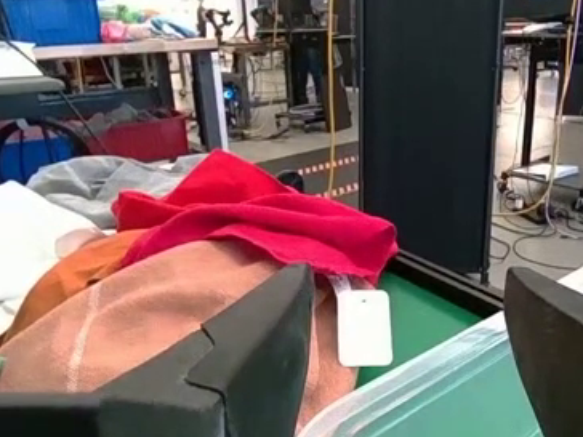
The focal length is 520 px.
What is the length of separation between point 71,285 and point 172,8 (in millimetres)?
3155

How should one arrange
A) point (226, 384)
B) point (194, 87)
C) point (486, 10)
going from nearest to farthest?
point (226, 384) < point (486, 10) < point (194, 87)

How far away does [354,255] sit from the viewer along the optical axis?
0.413 meters

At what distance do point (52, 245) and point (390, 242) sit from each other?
31.4cm

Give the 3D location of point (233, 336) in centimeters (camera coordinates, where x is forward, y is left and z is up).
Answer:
(7.4, 0.8, -1.6)

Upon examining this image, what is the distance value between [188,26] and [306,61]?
6.754ft

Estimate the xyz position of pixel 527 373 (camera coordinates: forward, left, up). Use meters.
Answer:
(0.092, -0.044, -0.029)

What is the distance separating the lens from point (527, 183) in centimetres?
342.2

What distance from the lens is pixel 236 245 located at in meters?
0.381

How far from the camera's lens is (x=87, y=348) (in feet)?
1.023

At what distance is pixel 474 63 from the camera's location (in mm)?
1853

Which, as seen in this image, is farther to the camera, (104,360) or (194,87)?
(194,87)

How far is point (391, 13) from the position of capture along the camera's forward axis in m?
1.940

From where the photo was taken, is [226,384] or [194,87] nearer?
[226,384]

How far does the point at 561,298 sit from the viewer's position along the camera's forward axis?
0.270 ft

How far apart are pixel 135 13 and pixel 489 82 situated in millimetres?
2129

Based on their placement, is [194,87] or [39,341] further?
[194,87]

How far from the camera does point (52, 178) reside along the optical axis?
726 mm

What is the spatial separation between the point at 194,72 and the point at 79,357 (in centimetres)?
321.8

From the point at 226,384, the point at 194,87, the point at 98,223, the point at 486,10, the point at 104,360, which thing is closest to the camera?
the point at 226,384

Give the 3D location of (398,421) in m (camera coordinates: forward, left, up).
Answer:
(0.136, -0.028, -0.054)

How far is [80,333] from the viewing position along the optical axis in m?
0.322

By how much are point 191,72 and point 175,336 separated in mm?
3227
